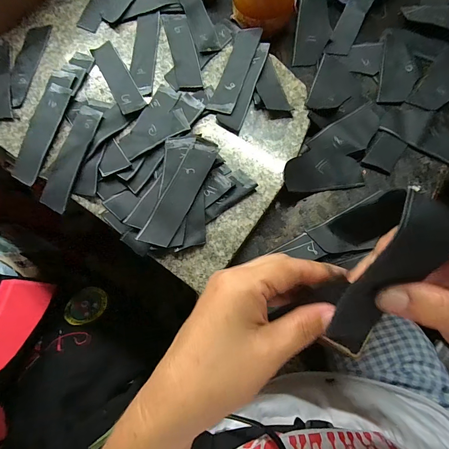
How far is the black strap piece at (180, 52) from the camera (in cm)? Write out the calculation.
Edges: (175, 15), (191, 88)
Real size ≈ 8.9 cm
Size in pixels = √((191 - 175)² + (88 - 15)²) = 75 px
Focal length ≈ 300 px
Depth = focal length × real size / size in pixels = 300 × 8.9 / 75 = 35.6 cm
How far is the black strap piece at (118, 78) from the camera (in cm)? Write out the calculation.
Edges: (100, 46), (136, 111)
Real size ≈ 8.7 cm
Size in pixels = √((136 - 100)² + (111 - 46)²) = 74 px
Depth = focal length × real size / size in pixels = 300 × 8.7 / 74 = 35.3 cm
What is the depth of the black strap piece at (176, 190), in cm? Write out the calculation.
Edges: (209, 146), (151, 244)
Real size ≈ 11.1 cm
Size in pixels = √((209 - 151)² + (244 - 146)²) = 114 px
Depth = focal length × real size / size in pixels = 300 × 11.1 / 114 = 29.2 cm
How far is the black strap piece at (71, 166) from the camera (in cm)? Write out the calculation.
Edges: (90, 107), (50, 208)
Real size ≈ 11.3 cm
Size in pixels = √((90 - 50)² + (208 - 107)²) = 109 px
Depth = focal length × real size / size in pixels = 300 × 11.3 / 109 = 31.1 cm
